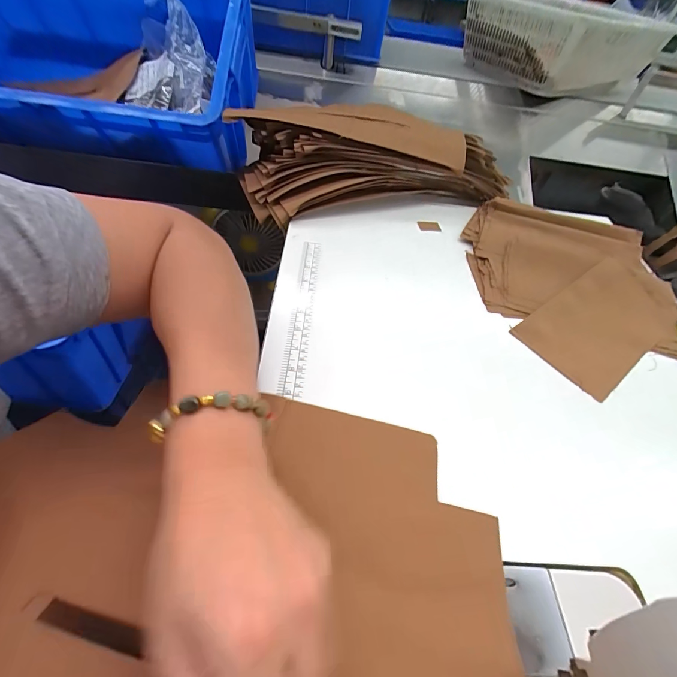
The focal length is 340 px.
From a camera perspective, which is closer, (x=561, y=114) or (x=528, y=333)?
(x=528, y=333)

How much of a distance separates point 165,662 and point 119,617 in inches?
3.12

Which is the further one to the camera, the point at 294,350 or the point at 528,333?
the point at 528,333

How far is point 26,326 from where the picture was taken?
0.213 m

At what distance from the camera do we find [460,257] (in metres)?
0.468

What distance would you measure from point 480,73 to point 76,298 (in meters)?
1.028

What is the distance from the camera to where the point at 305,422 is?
290 mm

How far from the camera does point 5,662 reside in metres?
0.154

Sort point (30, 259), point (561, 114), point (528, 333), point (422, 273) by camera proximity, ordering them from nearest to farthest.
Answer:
point (30, 259) < point (528, 333) < point (422, 273) < point (561, 114)

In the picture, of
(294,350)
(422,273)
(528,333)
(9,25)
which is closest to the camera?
(294,350)

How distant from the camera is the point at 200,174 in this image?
53.4cm

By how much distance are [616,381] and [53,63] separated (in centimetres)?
107.0

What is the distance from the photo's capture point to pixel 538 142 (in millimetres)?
864

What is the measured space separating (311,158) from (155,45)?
365 millimetres

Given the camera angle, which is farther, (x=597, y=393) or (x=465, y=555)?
(x=597, y=393)

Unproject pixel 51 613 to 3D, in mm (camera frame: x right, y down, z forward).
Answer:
(-148, 142, 176)

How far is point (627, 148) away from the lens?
2.810ft

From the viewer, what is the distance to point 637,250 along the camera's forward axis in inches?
18.16

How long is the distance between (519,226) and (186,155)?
0.513 m

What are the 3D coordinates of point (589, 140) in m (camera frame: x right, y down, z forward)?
(0.641, -0.505, 0.869)

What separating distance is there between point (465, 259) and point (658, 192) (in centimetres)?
69.0

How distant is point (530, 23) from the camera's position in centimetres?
74.2

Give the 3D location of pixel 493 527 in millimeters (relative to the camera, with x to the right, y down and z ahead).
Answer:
(117, 142, 256)
